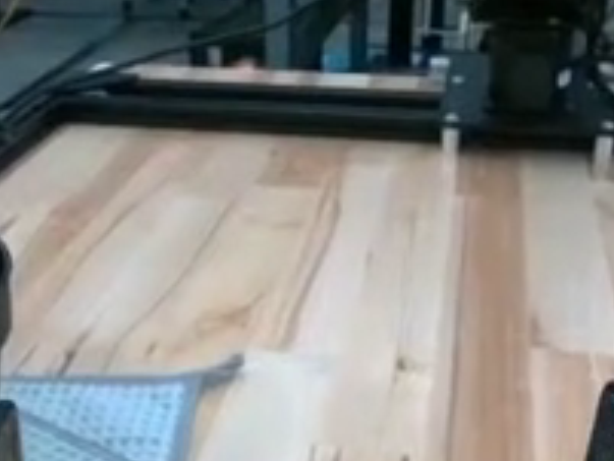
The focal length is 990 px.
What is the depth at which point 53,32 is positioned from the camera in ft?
14.502

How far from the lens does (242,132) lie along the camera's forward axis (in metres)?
0.804

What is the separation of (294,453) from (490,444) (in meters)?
0.082

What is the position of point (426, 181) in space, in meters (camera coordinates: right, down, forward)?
(0.081, -0.033, 0.706)

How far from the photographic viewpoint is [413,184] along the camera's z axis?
0.700 meters

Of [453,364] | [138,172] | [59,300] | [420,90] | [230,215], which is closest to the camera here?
[453,364]

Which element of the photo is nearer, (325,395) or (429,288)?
(325,395)

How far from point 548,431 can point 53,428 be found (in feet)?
0.696

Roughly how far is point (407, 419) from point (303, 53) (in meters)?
2.034

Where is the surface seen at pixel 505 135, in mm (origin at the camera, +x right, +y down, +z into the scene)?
(147, -71, 769)

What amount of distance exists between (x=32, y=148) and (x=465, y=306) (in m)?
0.392

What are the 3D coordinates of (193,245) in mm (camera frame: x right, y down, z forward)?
(-70, 10, 599)

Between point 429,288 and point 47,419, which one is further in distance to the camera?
point 429,288

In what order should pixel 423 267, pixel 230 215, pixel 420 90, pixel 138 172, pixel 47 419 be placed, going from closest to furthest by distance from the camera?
1. pixel 47 419
2. pixel 423 267
3. pixel 230 215
4. pixel 138 172
5. pixel 420 90

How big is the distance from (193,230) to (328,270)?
0.098m

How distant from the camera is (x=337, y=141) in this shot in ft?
2.567

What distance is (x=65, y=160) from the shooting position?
28.98 inches

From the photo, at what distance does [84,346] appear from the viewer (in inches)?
19.13

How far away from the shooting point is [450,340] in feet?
1.655

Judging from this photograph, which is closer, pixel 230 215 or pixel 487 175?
pixel 230 215

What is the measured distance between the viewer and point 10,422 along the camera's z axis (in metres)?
0.101

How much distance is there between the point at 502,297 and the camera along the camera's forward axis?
549 mm

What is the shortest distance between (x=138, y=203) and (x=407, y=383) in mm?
269
